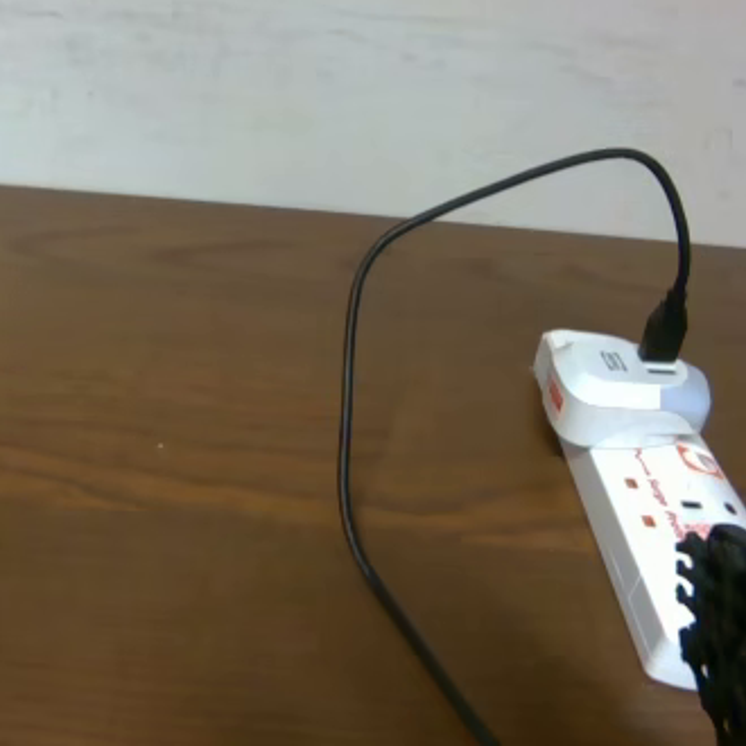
Moving sideways, through which edge could the black plug leave the frame only after the longer trip: right or left? Answer: left
If you had to nudge the white adapter out of the gripper's reach, which direction, right or left, in the camera frame would you nudge it? Answer: right
